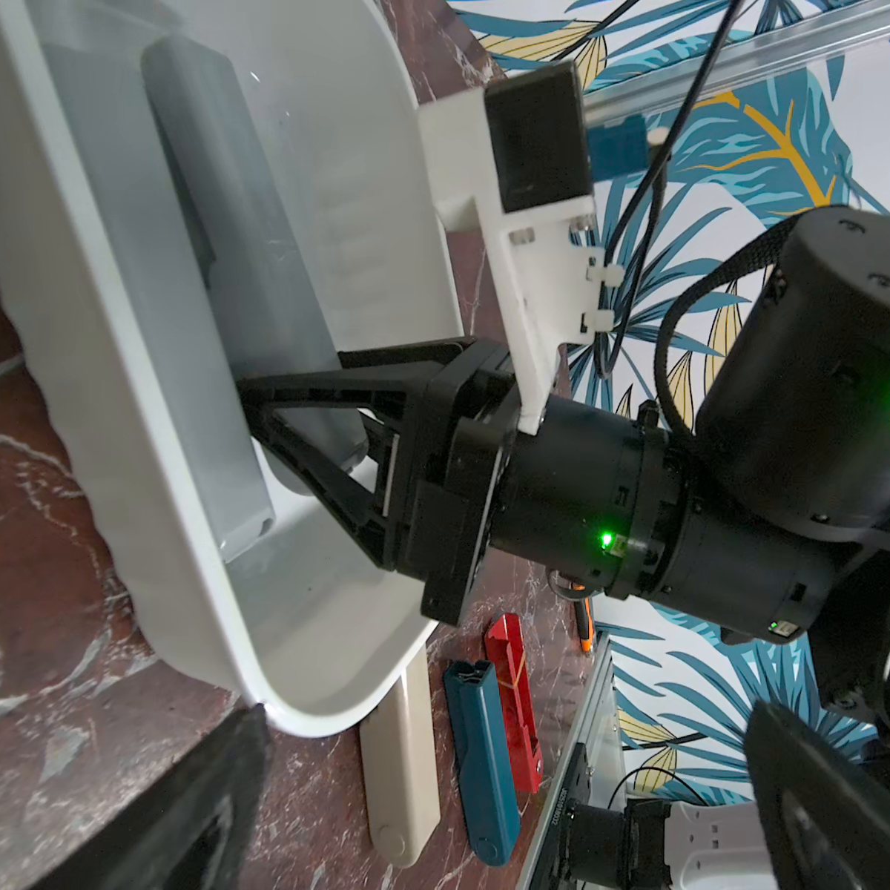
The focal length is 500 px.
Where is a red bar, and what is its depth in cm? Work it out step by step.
Position in the image: (521, 709)
Endpoints: (500, 619), (531, 792)
Size in pixels = sqrt((531 - 500)**2 + (792 - 619)**2) = 176 px
Real size ~ 14.2 cm
Distance from the camera = focal length * real size / size in pixels = 500 * 14.2 / 176 = 40.3 cm
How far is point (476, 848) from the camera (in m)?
0.36
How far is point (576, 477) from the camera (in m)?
0.16
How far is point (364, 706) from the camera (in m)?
0.17
